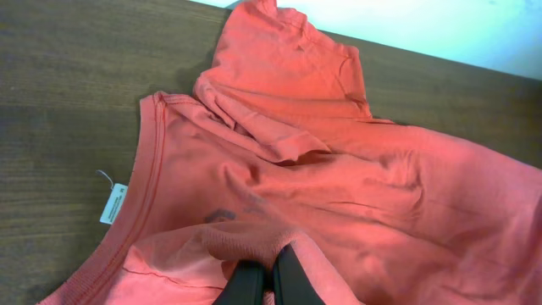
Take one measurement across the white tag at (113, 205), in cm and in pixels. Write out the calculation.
True span: about 3.2 cm
Edge pixels: (106, 223), (122, 184)
Apparent span = sqrt((122 - 106)^2 + (223 - 184)^2) = 42 px
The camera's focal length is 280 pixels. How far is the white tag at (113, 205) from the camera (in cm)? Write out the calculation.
Depth = focal length * true span / apparent span = 280 * 3.2 / 42 = 21.3 cm
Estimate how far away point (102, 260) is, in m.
0.202
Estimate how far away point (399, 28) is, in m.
0.402
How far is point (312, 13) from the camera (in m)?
0.357
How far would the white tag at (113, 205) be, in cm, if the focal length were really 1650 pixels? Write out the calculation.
Depth = focal length * true span / apparent span = 1650 * 3.2 / 42 = 125.7 cm
